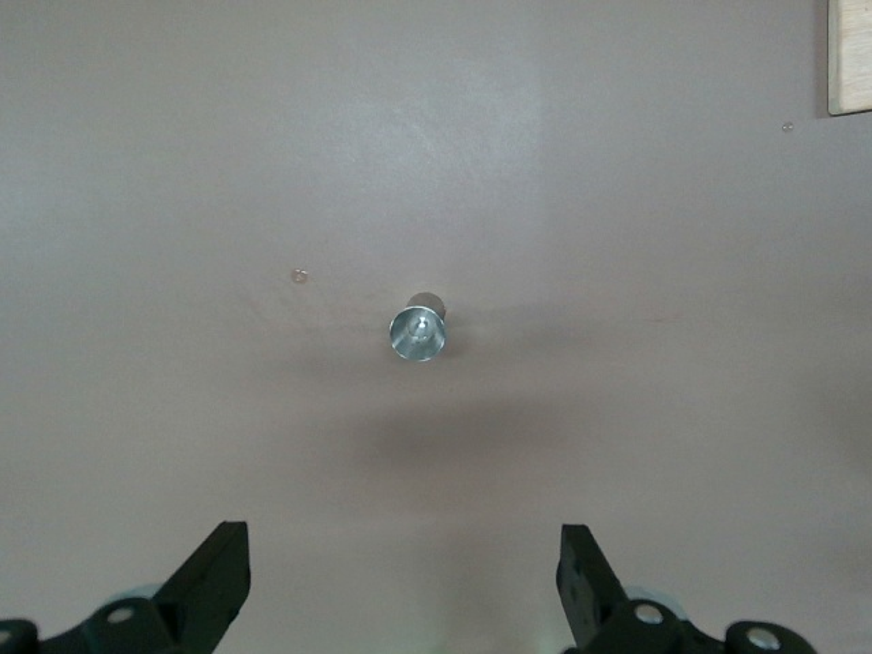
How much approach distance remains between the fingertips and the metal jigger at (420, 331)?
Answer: In the pointing direction, the distance still to close between the jaws and the metal jigger at (420, 331) is 28.8 cm.
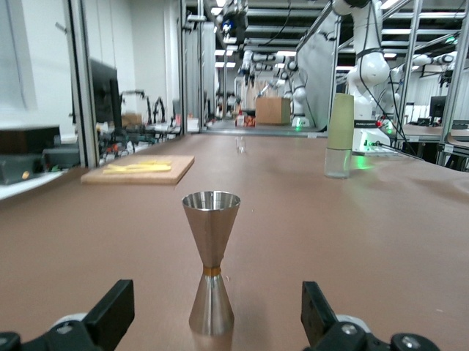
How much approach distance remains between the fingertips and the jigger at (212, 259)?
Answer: In the pointing direction, the distance still to close between the jaws and the jigger at (212, 259) is 7.5 cm.
